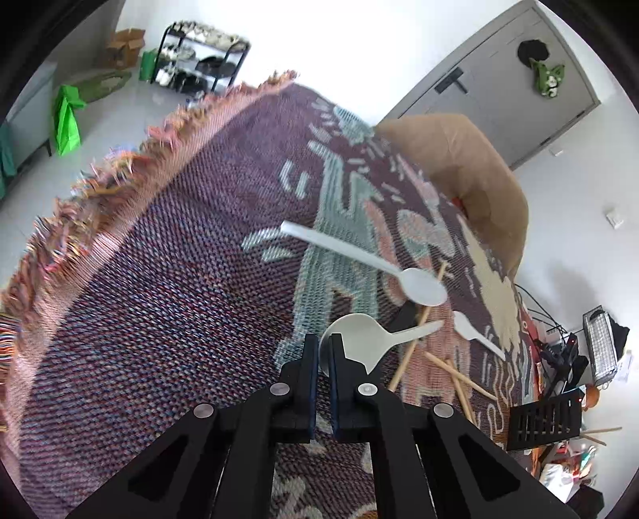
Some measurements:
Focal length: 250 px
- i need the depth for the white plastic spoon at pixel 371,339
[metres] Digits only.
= 0.144
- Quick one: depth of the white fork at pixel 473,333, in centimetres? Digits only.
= 24.0
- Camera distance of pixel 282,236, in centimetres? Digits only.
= 15.5
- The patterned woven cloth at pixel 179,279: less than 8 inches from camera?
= yes
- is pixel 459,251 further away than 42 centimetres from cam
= no
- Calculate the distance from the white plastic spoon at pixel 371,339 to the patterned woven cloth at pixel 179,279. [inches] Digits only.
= 4.4
